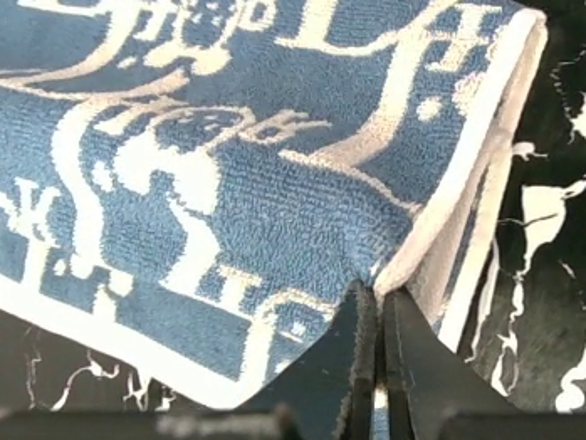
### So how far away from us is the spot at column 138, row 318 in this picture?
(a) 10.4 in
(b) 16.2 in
(a) 10.4 in

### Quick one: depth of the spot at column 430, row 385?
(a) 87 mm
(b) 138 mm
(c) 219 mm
(a) 87 mm

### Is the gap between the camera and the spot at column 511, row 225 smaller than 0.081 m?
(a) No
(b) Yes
(a) No

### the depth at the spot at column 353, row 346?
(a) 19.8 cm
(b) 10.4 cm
(b) 10.4 cm

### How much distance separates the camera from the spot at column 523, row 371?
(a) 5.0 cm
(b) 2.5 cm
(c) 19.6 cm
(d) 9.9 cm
(c) 19.6 cm

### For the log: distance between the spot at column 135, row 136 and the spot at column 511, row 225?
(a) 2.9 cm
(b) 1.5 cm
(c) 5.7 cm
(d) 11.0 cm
(d) 11.0 cm

